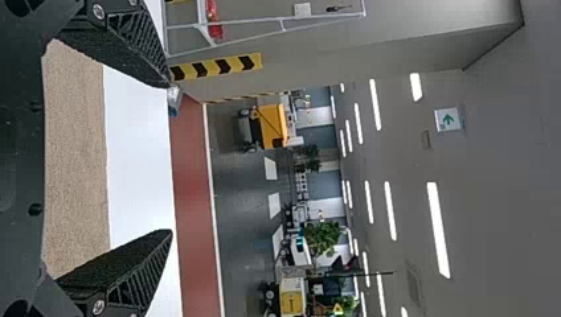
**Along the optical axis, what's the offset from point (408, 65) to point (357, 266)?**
~12.4 feet.

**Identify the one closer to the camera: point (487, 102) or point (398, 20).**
Point (398, 20).

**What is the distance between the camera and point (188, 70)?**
~7.5 feet.

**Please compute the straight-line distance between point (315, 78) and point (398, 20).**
~2.8 feet.

